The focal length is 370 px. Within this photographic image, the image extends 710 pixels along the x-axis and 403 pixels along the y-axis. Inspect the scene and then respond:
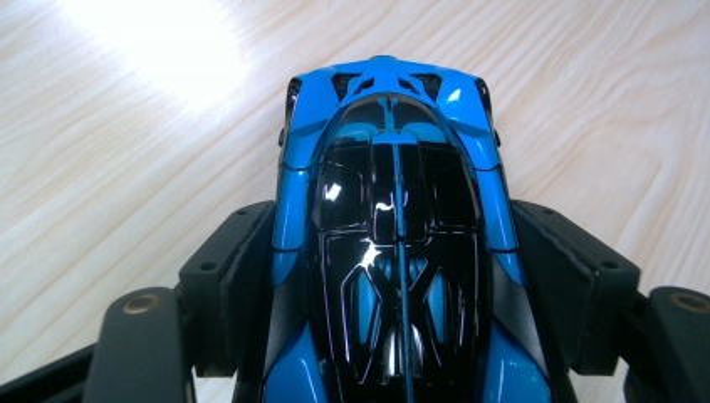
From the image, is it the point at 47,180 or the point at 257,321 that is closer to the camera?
the point at 257,321

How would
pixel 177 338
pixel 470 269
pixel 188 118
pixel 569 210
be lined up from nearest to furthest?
pixel 177 338
pixel 470 269
pixel 569 210
pixel 188 118

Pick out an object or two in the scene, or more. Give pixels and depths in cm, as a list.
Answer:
- blue toy car [390, 244]: 7.6 cm

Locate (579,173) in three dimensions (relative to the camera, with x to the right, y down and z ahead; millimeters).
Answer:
(86, -11, 139)

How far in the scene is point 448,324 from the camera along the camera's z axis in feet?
0.234

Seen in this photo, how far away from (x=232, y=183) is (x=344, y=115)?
6.5 centimetres

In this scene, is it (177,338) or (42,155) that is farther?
(42,155)

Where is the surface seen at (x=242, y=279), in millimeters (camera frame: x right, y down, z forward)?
(-22, 15, 70)

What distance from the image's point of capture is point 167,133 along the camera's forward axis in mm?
149

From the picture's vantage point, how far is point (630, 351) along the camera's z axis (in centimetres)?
6.1

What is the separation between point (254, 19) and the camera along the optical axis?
18.1 cm

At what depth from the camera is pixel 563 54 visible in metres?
0.169

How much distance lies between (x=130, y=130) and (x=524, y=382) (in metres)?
0.162

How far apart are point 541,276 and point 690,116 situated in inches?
5.34

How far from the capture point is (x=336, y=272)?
0.075m

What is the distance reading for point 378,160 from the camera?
0.082m

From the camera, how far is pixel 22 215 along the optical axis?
0.132 metres

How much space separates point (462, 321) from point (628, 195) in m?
0.105
